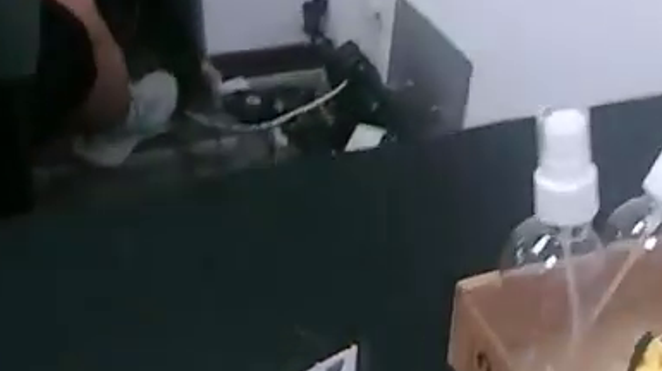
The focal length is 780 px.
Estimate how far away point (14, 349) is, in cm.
34.0
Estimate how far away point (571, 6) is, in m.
1.001
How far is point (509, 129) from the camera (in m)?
0.505
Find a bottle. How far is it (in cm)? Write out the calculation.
Position in the image: (551, 260)
Opposite edges: (501, 260), (600, 260)
Size in pixels = 600 - 501 = 99 px
Actual size ≈ 4.2 cm
Depth = focal length * actual size / size in pixels = 780 * 4.2 / 99 = 33.1 cm
